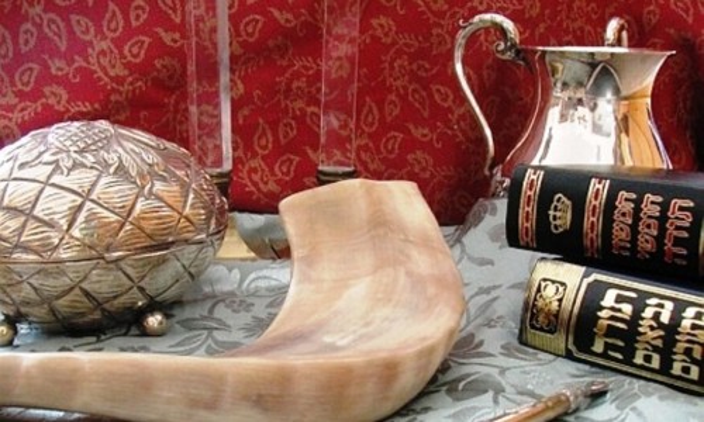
How much more distant than point (592, 255) is the pitcher handle @ (500, 51)? Measure in centimeters. Digits only. -> 19.9
How much more distant than point (124, 163) is the silver pitcher @ (576, 100)? Measure in centimeters. Digits only. -> 16.1
how far away is point (13, 296) from the camera in this shot
Measure in centimeters. Digits only. -> 79.8
how far is the silver pitcher @ (576, 100) from the pitcher handle @ (500, 51) in real life
Measure in centimeters. Digits only. -> 6.9
